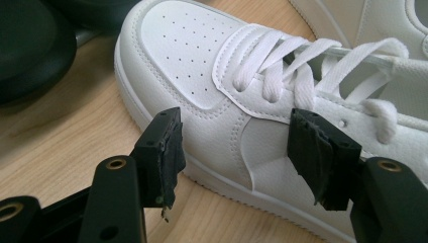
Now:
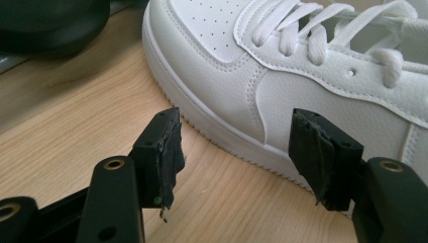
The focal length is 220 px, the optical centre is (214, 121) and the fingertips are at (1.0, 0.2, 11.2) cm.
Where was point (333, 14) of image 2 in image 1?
[319, 53]
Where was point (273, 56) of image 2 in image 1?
[256, 102]
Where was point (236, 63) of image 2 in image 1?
[217, 109]
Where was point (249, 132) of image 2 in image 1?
[236, 179]
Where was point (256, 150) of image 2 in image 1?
[245, 195]
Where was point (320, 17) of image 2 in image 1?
[305, 56]
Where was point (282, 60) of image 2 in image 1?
[266, 107]
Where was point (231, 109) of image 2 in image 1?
[215, 158]
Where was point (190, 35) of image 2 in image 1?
[164, 79]
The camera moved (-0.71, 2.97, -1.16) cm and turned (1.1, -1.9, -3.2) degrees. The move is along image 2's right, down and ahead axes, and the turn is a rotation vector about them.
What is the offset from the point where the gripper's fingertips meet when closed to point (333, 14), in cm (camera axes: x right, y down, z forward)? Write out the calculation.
In image 1: (319, 53)
Lens distortion: small
Corrected for the turn = (319, 53) rotated by (-1.1, 1.9, 3.2) degrees = (331, 63)
Shift in y = 63 - 14 = 49 px
Pixels from centre = 63 - 121 = -58 px
Depth = (focal length · move down - pixels from centre · move ahead) / shift = (220 · 2.97 - (-58) · (-1.16)) / 49 = (653.4 - 67.28) / 49 = 586.12 / 49 = 12.0 cm
Right of the camera = (x - centre x) · depth / focal length = (333 - 214) · 12.0 / 220 = 6.5 cm
Down from the camera = (y - centre y) · depth / focal length = (14 - 121) · 12.0 / 220 = -5.8 cm
From the fingertips = (right, down, depth) - fingertips = (6.5, -5.8, 12.0) - (1.0, 0.2, 11.2) = (5.5, -6.0, 0.8) cm
Between the fingers? no
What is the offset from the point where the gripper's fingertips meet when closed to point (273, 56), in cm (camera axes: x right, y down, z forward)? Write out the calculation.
In image 1: (256, 102)
Lens distortion: small
Corrected for the turn = (256, 102) rotated by (-1.1, 1.9, 3.2) degrees = (264, 109)
Shift in y = 109 - 56 = 53 px
Pixels from centre = 109 - 121 = -12 px
Depth = (focal length · move down - pixels from centre · move ahead) / shift = (220 · 2.97 - (-12) · (-1.16)) / 53 = (653.4 - 13.92) / 53 = 639.48 / 53 = 12.1 cm
Right of the camera = (x - centre x) · depth / focal length = (273 - 214) · 12.1 / 220 = 3.2 cm
Down from the camera = (y - centre y) · depth / focal length = (56 - 121) · 12.1 / 220 = -3.6 cm
From the fingertips = (right, down, depth) - fingertips = (3.2, -3.6, 12.1) - (1.0, 0.2, 11.2) = (2.2, -3.8, 0.9) cm
Between the fingers? no
